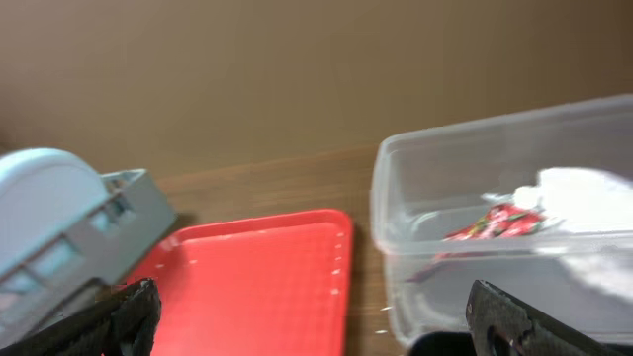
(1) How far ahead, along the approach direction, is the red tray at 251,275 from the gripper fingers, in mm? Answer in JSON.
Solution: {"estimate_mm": 226}
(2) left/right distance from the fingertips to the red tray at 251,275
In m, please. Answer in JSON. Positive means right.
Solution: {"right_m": -0.075}
